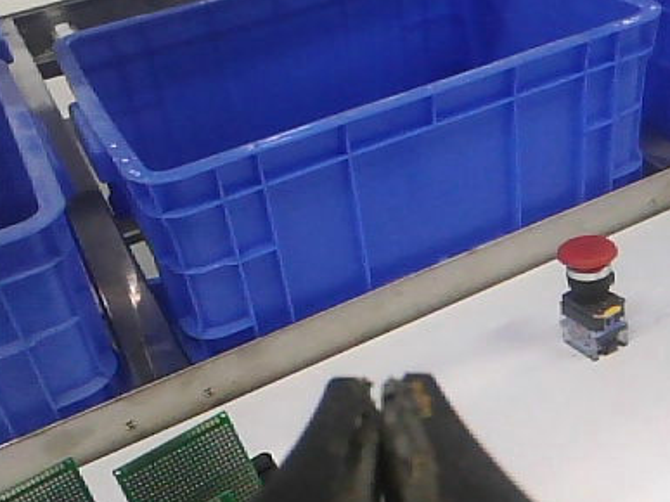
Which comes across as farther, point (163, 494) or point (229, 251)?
point (229, 251)

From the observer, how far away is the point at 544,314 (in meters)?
0.627

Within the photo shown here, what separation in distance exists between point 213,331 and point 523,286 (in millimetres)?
244

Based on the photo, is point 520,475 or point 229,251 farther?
point 229,251

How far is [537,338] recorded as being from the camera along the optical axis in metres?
0.603

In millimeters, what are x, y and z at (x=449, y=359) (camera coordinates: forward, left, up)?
(603, -82, -77)

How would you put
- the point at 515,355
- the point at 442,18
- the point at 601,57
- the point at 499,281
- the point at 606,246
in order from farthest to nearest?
the point at 442,18 → the point at 499,281 → the point at 601,57 → the point at 515,355 → the point at 606,246

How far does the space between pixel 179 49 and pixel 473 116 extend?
326mm

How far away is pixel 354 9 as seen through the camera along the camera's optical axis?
0.862 m

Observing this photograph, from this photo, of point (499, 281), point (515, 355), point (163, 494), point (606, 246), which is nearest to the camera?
point (163, 494)

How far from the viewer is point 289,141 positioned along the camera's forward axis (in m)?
0.552

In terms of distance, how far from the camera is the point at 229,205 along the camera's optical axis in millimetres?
559

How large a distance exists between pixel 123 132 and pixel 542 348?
450mm

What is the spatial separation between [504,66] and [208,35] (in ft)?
1.075

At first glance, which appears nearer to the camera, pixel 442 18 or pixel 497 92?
pixel 497 92

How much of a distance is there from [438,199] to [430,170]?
2.8 centimetres

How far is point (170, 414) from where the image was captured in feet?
1.989

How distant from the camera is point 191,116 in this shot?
836mm

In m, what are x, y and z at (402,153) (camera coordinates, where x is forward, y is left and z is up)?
(0.600, -0.048, 0.070)

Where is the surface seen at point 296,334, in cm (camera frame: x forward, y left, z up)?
(62.4, 2.8, -6.1)

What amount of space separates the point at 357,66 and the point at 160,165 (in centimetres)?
22.8

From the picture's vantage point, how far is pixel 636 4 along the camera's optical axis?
2.152ft

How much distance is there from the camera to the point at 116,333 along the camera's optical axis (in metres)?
0.647
